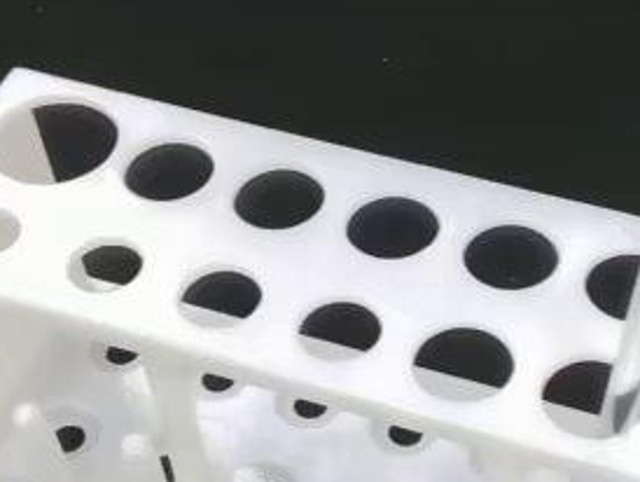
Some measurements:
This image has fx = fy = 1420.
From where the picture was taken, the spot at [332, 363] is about 11.8 inches away.
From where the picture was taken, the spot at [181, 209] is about 13.2 inches away.
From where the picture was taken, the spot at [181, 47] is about 20.2 inches away.
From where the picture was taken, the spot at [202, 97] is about 19.5 inches away.
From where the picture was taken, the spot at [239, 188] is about 13.4 inches away.
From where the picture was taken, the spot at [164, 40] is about 20.3 inches away.
